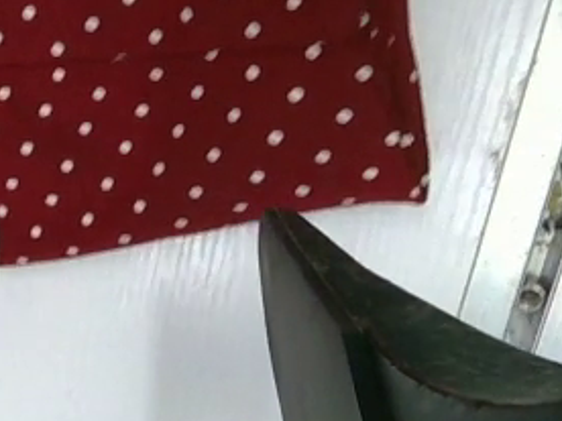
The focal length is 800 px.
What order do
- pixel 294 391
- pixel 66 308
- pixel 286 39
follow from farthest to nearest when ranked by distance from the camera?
pixel 66 308 → pixel 286 39 → pixel 294 391

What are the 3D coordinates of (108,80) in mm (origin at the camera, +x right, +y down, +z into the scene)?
(-47, -36, 214)

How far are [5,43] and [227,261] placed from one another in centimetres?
9.0

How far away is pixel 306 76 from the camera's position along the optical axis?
8.38 inches

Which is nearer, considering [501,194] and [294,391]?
[294,391]

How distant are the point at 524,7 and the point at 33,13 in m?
0.128

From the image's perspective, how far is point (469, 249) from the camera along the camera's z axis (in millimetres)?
231

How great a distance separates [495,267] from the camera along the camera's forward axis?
232 millimetres

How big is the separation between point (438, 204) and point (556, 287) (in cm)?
3.9

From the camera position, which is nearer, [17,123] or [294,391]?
[294,391]

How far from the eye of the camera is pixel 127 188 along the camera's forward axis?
0.226m

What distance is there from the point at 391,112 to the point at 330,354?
13.1 centimetres

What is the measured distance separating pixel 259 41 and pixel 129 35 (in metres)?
0.035

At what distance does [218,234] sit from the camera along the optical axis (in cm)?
23.7

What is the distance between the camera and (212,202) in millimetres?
227

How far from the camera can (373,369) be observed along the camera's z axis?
8.0 centimetres

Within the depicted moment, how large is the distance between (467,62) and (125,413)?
0.502 ft

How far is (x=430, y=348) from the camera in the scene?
0.084m

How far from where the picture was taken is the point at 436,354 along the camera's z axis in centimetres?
8.3

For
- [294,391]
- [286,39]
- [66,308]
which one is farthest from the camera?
[66,308]

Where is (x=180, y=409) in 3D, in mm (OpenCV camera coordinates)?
(-33, 63, 260)

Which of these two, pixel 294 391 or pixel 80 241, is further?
pixel 80 241

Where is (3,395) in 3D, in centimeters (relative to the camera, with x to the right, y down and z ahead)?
(-9.5, 6.3, 26.7)
